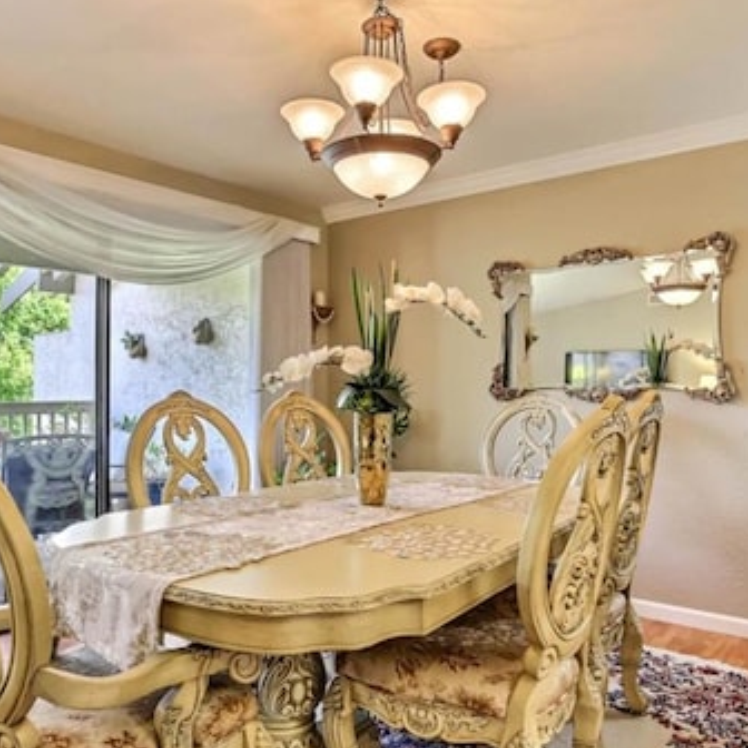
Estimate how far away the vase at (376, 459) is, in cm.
218.0
